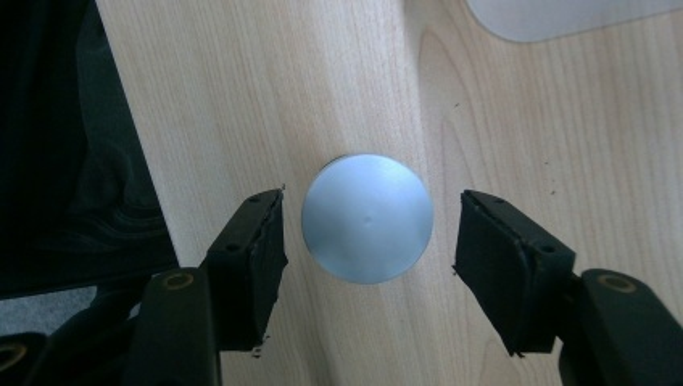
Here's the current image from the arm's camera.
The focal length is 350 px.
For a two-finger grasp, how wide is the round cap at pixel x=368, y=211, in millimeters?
That'd be about 39 mm.

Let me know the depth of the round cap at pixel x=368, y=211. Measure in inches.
Somewhere near 4.2 in.

